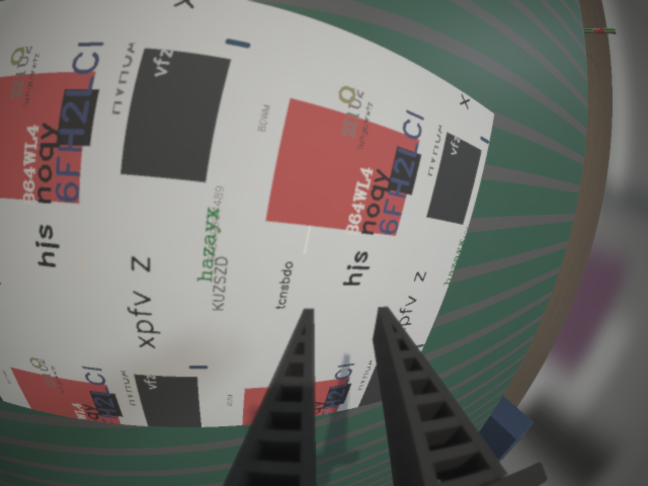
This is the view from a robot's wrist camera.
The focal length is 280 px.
(1) point (107, 204) further from lens than point (469, 99)
(yes/no)
Solution: no
(2) Say the depth of point (404, 70).
Solution: 10.9cm
(3) From where this photo was taken, how far away is point (137, 134)?
Solution: 7.9cm
(4) How far is point (354, 451) from me, looking through this camera?
Solution: 20.7cm
(5) depth from camera for point (530, 102)
Solution: 15.1cm
(6) What distance is there between point (369, 387) and point (137, 134)?
Solution: 19.0cm
(7) How far from the camera would you say point (369, 387) is?
Solution: 17.4cm
(8) Can you measure point (107, 204) to point (404, 70)?
Solution: 13.4cm
